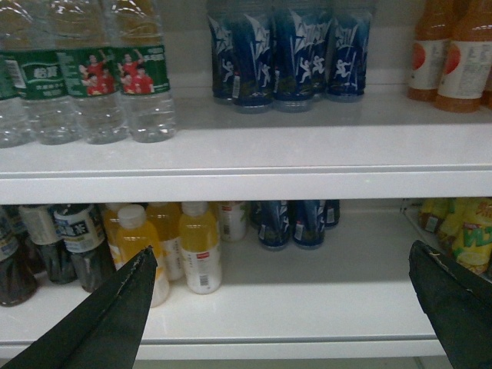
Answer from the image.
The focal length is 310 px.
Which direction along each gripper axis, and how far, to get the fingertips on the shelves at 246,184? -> Left by 0.6 in, down by 3.6 in and forward by 8.6 in
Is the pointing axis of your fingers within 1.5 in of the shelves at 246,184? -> No
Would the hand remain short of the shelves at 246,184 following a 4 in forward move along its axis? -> Yes
